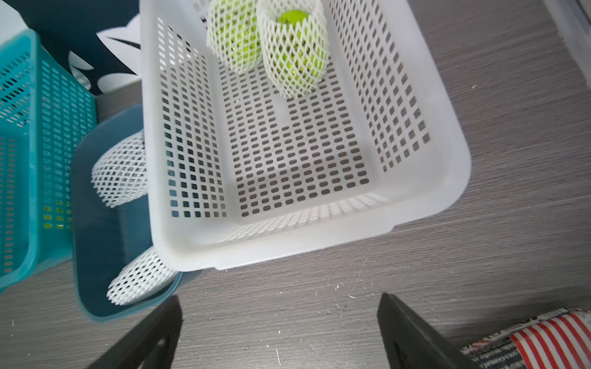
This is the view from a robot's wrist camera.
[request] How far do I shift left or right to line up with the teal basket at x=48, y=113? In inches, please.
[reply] Left: 13.2 inches.
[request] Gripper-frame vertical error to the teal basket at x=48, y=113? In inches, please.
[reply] Up: 1.8 inches.
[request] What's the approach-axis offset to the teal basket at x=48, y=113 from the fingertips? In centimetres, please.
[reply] 23.8 centimetres.
